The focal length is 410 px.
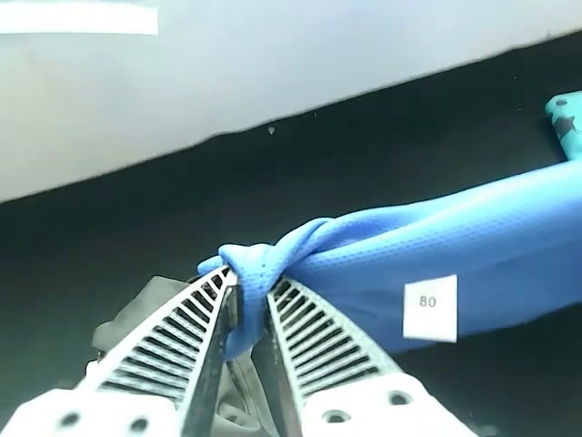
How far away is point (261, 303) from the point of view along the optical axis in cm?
12.1

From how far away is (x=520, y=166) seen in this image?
53.9 centimetres

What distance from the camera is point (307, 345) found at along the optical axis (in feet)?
0.315

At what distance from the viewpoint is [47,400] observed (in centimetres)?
7.4

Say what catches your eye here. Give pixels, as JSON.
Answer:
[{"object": "washed-out white strip", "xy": [77, 18]}, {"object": "pale grey wall", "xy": [273, 64]}]

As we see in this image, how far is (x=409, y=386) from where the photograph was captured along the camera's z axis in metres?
0.079

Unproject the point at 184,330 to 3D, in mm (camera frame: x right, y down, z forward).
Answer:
(-26, 29, 101)

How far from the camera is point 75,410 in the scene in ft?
0.237

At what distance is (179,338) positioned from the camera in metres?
0.097

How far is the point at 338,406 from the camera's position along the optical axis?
76 millimetres

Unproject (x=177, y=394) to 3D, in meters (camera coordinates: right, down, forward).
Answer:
(-0.022, 0.036, 0.081)
